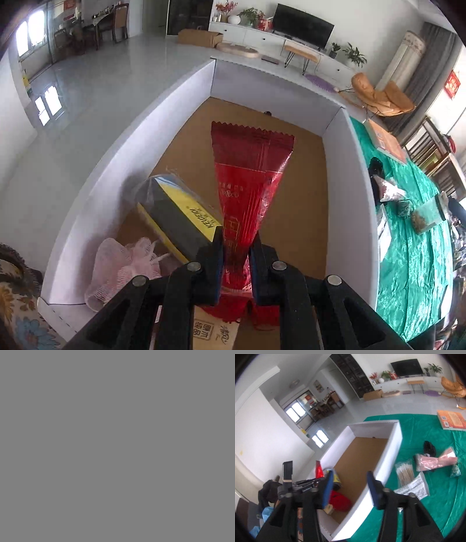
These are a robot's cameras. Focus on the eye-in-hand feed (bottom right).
[request] the depth at the printed white packet @ (414, 488)? Answer in cm. Number only.
[reply] 19.0
[request] Is the camera more than 10 centimeters away from the white box @ (392, 455)? Reply YES or NO.
[reply] YES
[request] Depth difference? pixel (315, 432) vs. pixel (368, 447). Answer in cm. Number only.
[reply] 281.9
[request] Looking at this photo, what's the depth of pixel (360, 499)? Answer in cm. Number only.
[reply] 20.0
[request] How far from the camera would you say pixel (403, 482) is? Answer in cm. Number only.
[reply] 22.9
[request] I'm trying to figure out how much farther back pixel (361, 411) is than pixel (299, 442). Any idea? Answer in cm. Number only.
[reply] 58.7
[request] Say the depth of pixel (382, 410). Answer in cm. Number only.
[reply] 172.8
[request] Quick check: how far is pixel (360, 499) from the white box @ (392, 455)? Answer in cm. Number only.
[reply] 19.6
